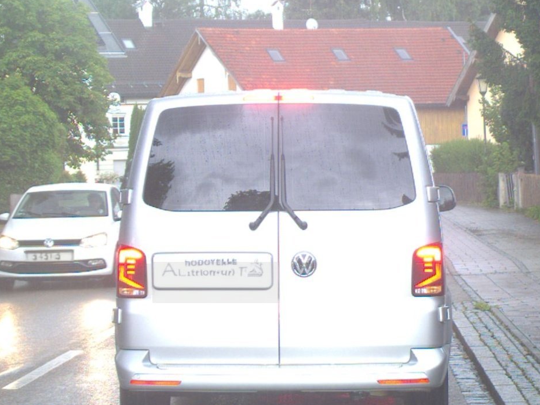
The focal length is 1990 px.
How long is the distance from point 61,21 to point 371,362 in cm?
5910

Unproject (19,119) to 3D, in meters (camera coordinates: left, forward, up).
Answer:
(7.56, 60.01, 2.50)

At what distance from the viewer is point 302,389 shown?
10.3 m

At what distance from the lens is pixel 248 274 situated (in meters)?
10.4

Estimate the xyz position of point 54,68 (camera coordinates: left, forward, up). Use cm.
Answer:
(725, 6674, 448)

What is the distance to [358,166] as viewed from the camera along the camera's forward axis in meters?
10.5

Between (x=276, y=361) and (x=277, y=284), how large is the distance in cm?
41

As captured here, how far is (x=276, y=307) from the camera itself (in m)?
10.4

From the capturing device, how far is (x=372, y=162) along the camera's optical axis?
10.4m

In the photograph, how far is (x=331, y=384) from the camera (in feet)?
33.8

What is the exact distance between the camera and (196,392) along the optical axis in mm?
10434

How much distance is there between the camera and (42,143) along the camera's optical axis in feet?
197

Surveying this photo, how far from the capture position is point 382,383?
10.3m

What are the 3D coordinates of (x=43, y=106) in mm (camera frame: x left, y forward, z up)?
(6886, 60405, 2885)

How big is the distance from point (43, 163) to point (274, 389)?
50900 mm
